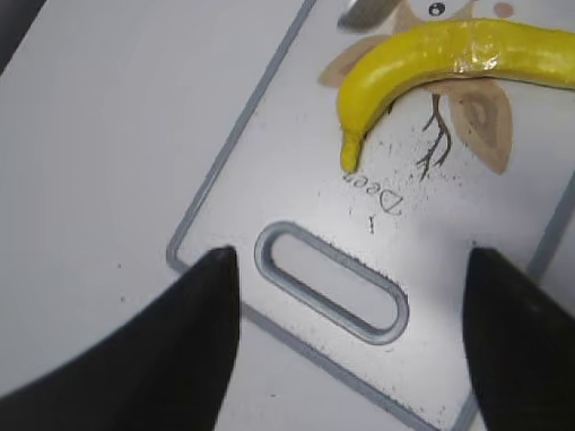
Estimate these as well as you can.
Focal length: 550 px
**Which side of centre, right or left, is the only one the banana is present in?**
Right.

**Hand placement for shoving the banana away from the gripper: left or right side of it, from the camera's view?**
Left.

